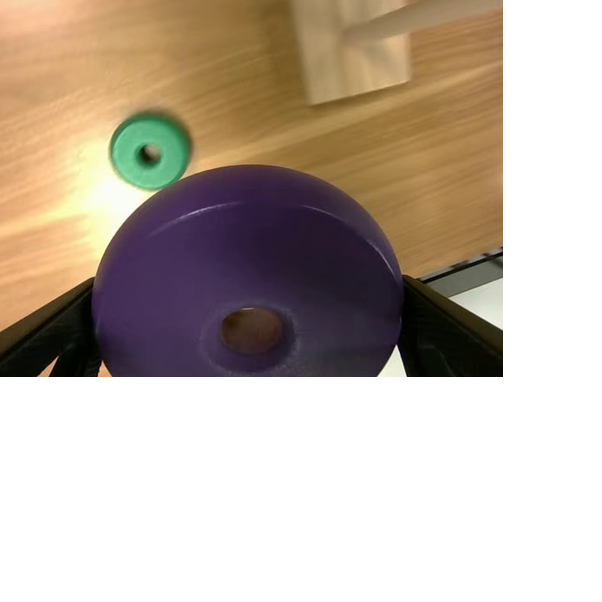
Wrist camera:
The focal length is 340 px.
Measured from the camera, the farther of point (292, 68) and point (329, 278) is point (292, 68).
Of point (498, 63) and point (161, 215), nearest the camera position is point (161, 215).
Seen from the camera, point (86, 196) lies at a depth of 26.6 cm.
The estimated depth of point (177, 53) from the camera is 24.8 cm.
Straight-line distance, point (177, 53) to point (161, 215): 21.1 cm.
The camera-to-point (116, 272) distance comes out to 7.0 cm.
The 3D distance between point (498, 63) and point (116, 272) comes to 35.8 cm.
